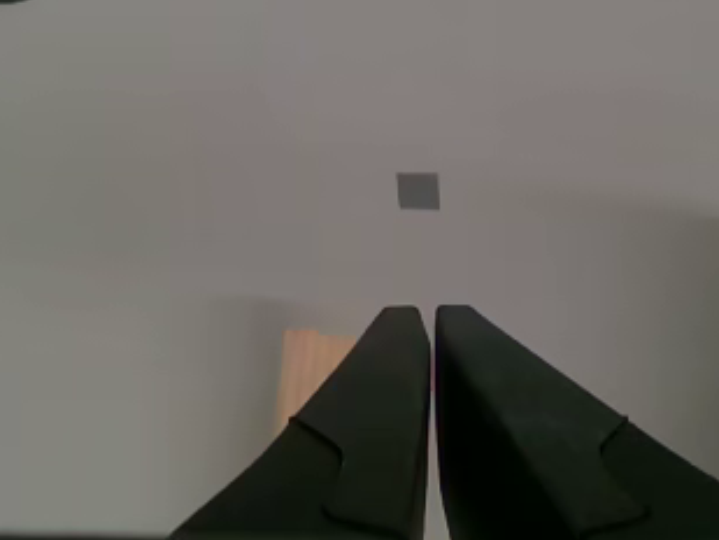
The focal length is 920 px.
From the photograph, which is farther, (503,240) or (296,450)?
(503,240)

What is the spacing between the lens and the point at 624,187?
1.697ft

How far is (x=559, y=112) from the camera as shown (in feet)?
1.749

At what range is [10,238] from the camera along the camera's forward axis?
1.517 feet

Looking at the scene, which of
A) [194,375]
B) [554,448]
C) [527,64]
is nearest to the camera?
[554,448]

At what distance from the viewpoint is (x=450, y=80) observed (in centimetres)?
53.5

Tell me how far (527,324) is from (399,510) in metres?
0.420

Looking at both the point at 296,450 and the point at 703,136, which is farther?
the point at 703,136

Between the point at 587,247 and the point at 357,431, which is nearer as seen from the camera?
the point at 357,431

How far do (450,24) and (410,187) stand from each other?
0.120 meters

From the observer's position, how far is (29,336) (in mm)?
442

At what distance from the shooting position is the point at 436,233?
1.610 feet

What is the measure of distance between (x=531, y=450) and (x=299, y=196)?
0.425 metres

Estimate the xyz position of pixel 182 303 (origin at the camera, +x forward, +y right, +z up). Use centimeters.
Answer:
(45.9, -8.8, -1.6)

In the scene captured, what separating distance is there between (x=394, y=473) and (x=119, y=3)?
517 millimetres

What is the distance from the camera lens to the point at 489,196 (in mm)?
504

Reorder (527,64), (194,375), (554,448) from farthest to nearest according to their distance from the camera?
(527,64) → (194,375) → (554,448)

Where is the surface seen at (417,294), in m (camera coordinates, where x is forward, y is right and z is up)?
(0.474, 0.030, -0.012)

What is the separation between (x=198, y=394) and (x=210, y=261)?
69 mm

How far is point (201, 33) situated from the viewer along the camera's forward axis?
1.739 feet

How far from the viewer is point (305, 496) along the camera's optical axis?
0.209 ft

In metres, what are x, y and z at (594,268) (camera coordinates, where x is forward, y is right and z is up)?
(0.493, 0.124, 0.001)

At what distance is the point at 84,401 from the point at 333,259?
0.461 feet
